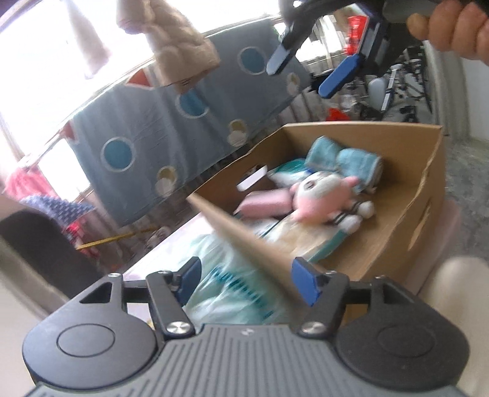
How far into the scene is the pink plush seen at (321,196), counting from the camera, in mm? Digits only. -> 347
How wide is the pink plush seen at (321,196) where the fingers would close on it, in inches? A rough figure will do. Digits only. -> 4
